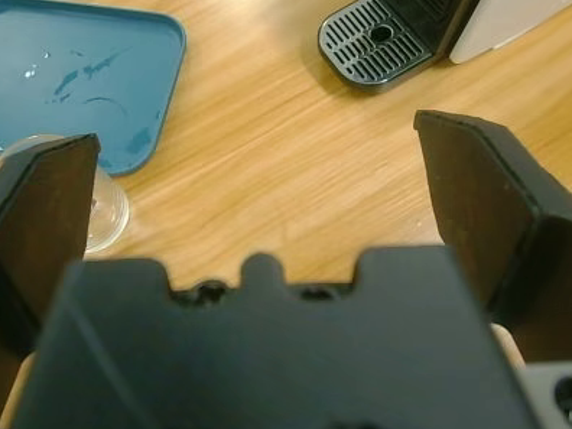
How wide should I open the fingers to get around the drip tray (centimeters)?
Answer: Looks like 8.4 cm.
